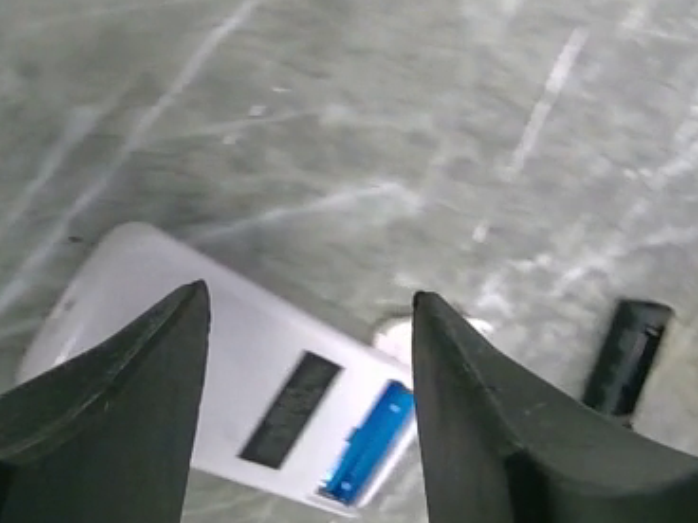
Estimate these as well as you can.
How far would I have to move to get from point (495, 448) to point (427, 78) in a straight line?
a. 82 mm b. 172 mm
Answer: b. 172 mm
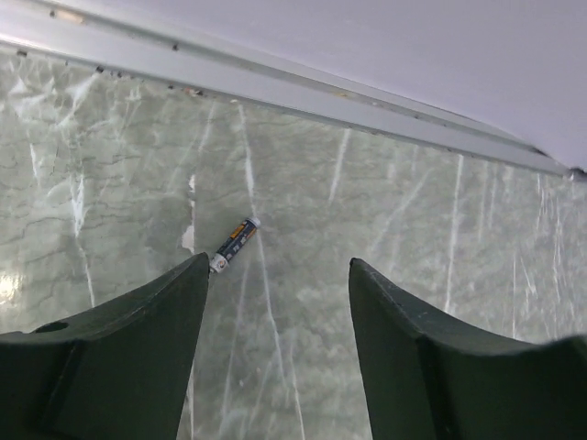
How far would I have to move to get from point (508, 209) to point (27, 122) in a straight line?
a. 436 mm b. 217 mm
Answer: a. 436 mm
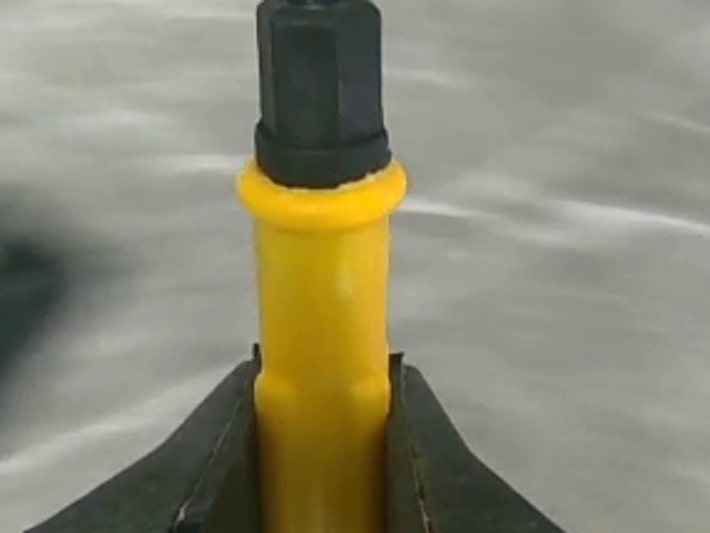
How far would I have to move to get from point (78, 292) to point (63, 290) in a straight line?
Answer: 4 mm
